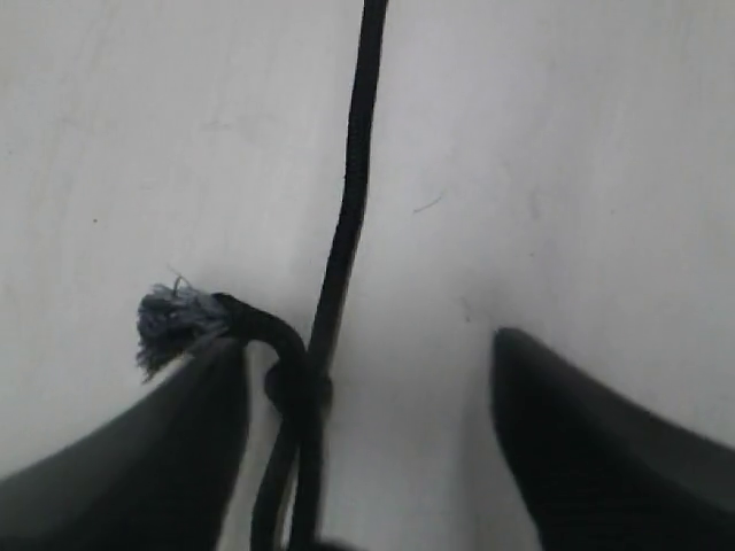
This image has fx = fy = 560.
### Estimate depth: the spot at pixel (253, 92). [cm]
Approximately 19.7 centimetres

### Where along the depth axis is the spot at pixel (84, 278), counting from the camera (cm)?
Approximately 19.3 centimetres

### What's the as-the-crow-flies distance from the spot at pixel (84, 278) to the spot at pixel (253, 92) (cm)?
Approximately 8.5 centimetres

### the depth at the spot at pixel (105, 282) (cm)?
Approximately 19.2 centimetres

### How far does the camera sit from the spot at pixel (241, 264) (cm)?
Approximately 18.9 centimetres

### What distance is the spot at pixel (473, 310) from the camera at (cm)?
Approximately 18.1 centimetres

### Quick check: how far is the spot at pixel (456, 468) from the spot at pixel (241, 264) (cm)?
Approximately 9.4 centimetres

